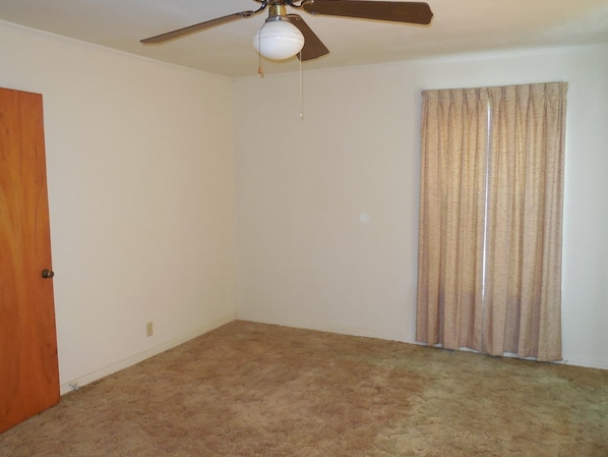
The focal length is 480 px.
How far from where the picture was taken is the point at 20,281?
296cm

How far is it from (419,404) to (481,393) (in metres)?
0.50

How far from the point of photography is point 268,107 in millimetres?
4800

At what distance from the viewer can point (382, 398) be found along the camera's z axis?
3.30m

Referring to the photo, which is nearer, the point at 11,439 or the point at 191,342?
the point at 11,439

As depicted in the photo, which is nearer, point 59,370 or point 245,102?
point 59,370

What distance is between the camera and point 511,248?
3.87 meters

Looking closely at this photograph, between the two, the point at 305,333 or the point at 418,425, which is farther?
the point at 305,333

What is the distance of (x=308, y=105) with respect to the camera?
181 inches

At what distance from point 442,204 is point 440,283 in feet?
2.25

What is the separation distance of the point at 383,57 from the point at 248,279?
2.58m

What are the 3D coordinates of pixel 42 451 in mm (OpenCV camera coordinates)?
(-1469, 1249, 2669)

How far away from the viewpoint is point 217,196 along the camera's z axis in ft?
15.9

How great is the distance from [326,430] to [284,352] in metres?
1.34

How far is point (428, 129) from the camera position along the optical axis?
406cm

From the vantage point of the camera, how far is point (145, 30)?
3.08 meters

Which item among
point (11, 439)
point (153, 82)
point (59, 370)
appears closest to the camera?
point (11, 439)

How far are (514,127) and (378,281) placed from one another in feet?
5.75

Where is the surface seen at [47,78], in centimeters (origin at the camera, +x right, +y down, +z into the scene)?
(-171, -99, 318)

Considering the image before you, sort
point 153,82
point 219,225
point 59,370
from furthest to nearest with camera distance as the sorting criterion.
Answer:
point 219,225 → point 153,82 → point 59,370

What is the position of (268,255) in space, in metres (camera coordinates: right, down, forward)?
(-0.36, 0.29, 4.97)

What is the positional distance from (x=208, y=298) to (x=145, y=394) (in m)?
1.50

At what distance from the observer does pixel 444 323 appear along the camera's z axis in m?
4.13
